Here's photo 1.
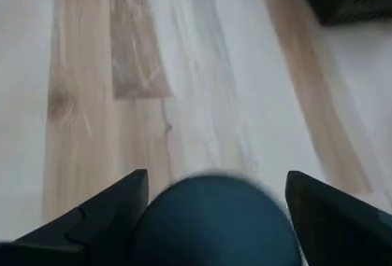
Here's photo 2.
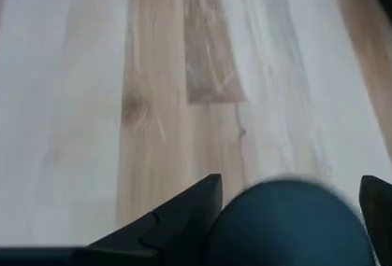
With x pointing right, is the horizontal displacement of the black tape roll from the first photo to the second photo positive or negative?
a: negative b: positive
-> b
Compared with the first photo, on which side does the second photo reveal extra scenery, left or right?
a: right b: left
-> b
